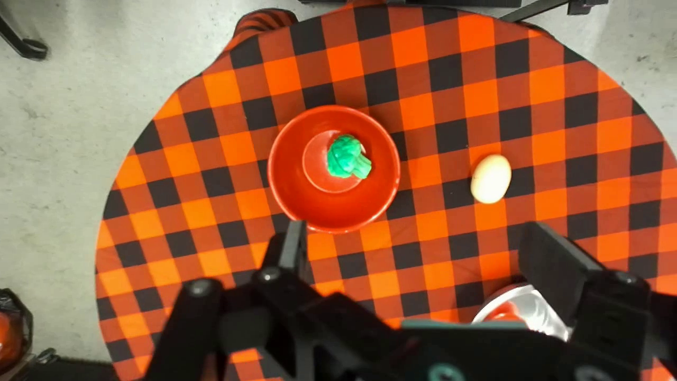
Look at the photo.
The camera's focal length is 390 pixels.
1. When you look at this picture and think about how far things are from the camera, which would you say is nearer, the egg @ x=491, y=179 or the point at x=327, y=307?
The point at x=327, y=307.
2. what is distance of the point at x=223, y=37 to the camera
Round it.
Around 126 centimeters.
3. Estimate the camera's range to the point at x=569, y=19. Round it.
Around 113 centimeters.
4. In this picture, how far from the camera is the point at x=616, y=205? Round it.
Around 53 centimeters.
5. I'd like the distance from the camera to the point at x=40, y=192. Round it.
Around 147 centimeters.
6. What's the length of the vector from the point at x=616, y=205 to the egg @ x=491, y=179? Round it.
Around 19 centimeters.
7. Camera-to-point at x=52, y=265 range? Round it.
Around 157 centimeters.
8. What distance is there between the point at x=40, y=192 and the point at x=569, y=19? Round it.
Around 190 centimeters.
